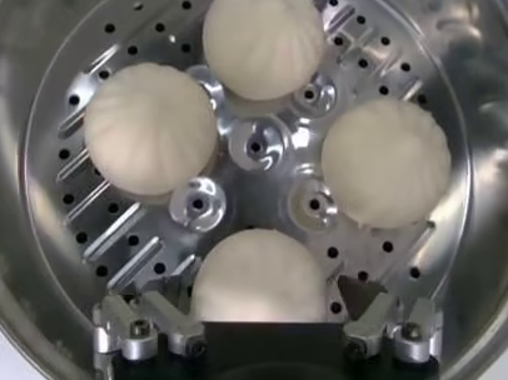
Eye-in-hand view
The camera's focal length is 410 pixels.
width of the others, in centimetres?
7.2
